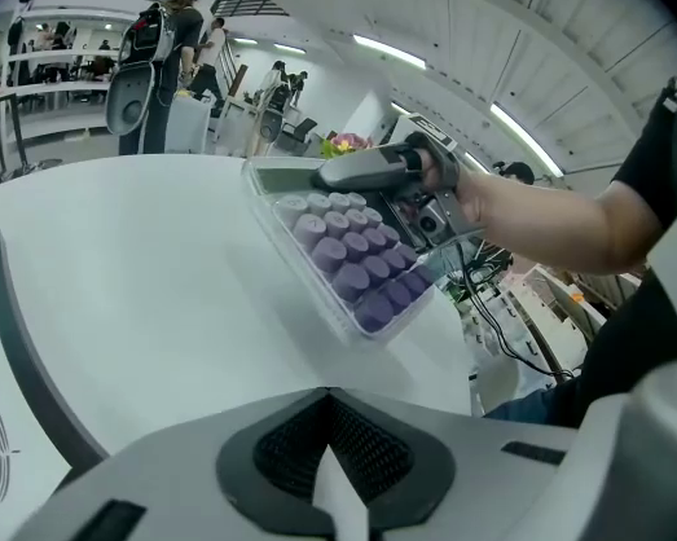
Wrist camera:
- Estimate depth: point (x=280, y=184). In cm, please.
= 12.2
- What's the distance between the calculator at (x=351, y=254) and point (x=483, y=149) (cm)?
= 572.8
- Measure point (x=455, y=212) to point (x=227, y=290), straight line. In cm, please.
= 22.1
